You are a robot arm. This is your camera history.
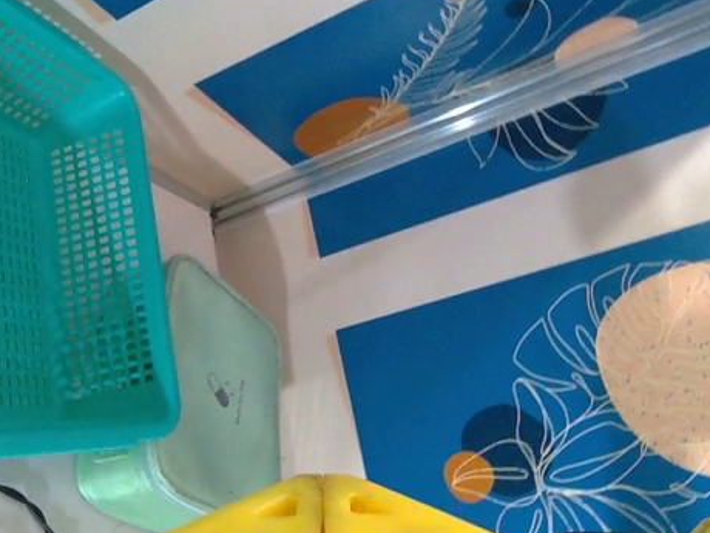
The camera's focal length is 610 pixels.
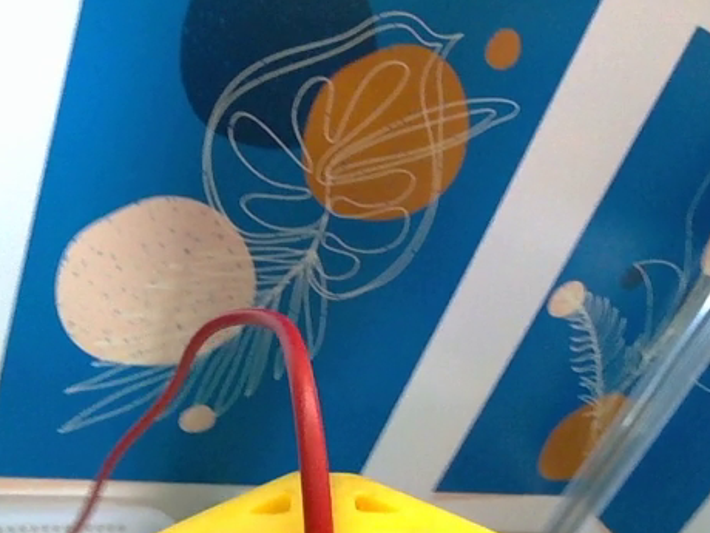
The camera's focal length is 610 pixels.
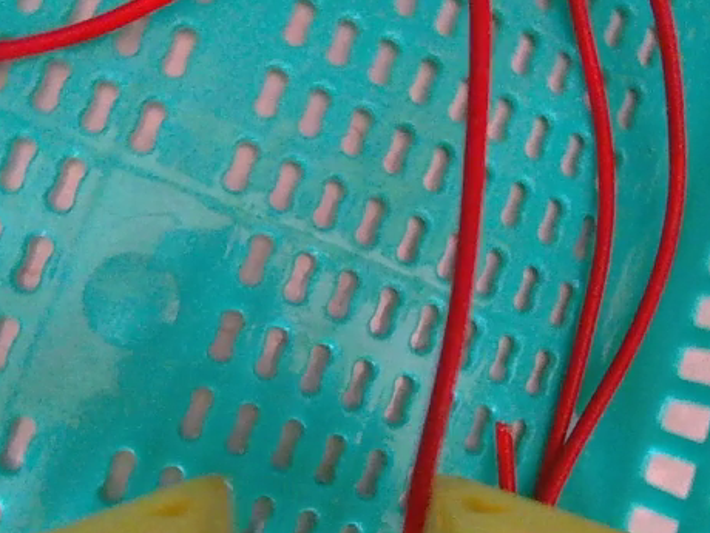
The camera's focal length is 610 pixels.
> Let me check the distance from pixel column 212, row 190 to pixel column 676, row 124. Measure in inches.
I'd say 3.8 in.
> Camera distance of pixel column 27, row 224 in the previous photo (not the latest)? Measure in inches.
Depth: 17.9 in.
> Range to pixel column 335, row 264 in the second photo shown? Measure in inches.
Approximately 23.0 in.
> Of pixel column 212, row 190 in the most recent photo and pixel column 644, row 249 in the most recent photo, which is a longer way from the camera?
The farther one is pixel column 644, row 249 in the most recent photo.
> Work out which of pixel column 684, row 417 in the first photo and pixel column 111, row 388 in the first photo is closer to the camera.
Pixel column 111, row 388 in the first photo is nearer.
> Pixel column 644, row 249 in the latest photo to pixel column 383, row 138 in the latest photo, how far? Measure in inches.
It comes to 2.4 in.
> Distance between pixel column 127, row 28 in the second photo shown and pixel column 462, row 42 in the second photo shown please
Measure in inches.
roughly 10.9 in
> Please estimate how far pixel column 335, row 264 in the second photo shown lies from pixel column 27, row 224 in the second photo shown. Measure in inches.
I get 10.6 in.
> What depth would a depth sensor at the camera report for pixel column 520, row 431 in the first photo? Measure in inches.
The depth is 29.7 in.
